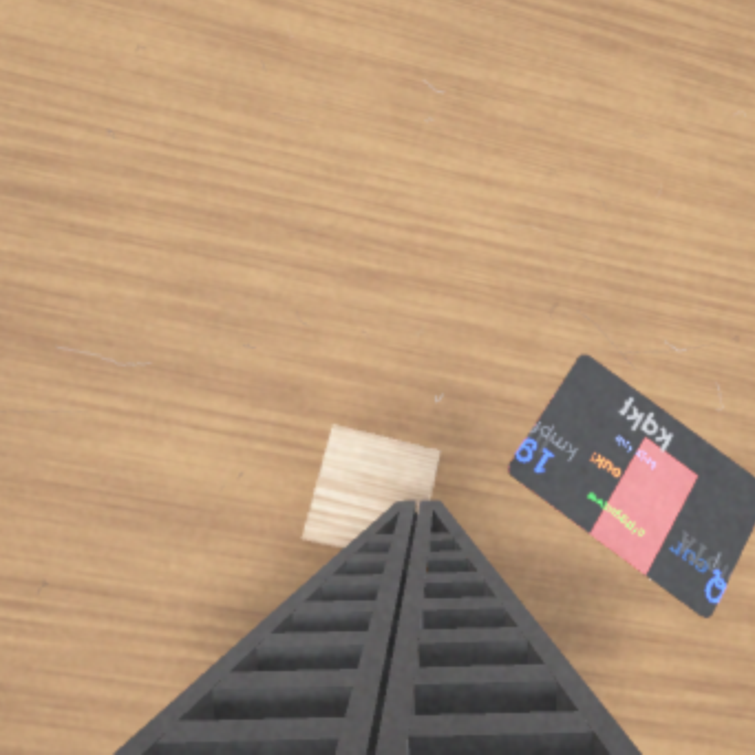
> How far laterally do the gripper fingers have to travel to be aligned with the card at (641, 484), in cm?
7.4 cm right
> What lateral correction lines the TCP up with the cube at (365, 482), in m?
0.017 m left
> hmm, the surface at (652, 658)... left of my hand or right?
right
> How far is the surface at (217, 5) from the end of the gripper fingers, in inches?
8.5 in
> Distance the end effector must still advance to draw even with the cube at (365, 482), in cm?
3.2 cm
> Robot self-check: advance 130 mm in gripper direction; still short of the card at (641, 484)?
no
